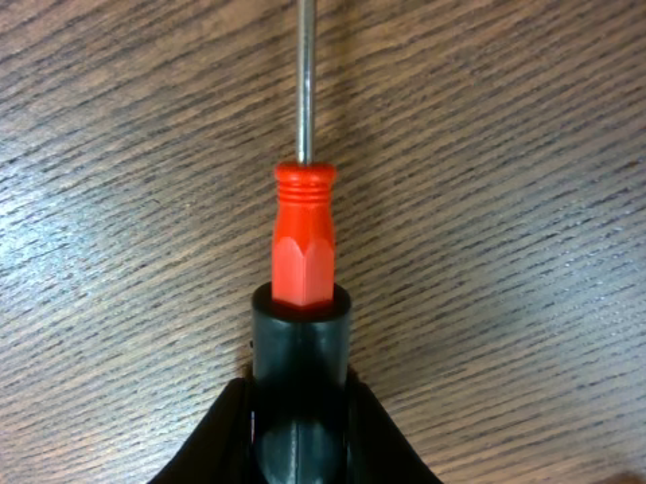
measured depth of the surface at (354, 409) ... 8 cm
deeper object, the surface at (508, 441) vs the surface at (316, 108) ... the surface at (508, 441)
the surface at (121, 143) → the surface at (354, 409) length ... 6 cm
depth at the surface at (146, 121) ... 8 cm
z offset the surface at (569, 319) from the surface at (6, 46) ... 2 cm
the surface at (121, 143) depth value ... 8 cm
